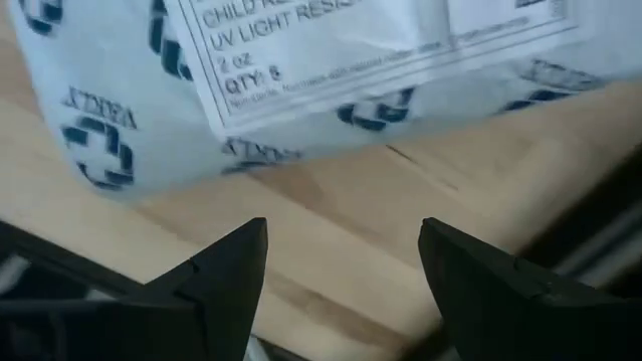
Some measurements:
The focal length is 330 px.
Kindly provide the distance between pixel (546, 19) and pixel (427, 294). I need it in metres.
~0.154 metres
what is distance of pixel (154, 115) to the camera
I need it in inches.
~3.7 inches
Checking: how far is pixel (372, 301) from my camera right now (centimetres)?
~19.4 centimetres
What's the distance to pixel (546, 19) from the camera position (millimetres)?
~78 millimetres
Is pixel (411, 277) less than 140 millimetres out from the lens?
no
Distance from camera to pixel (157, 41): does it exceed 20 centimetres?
no
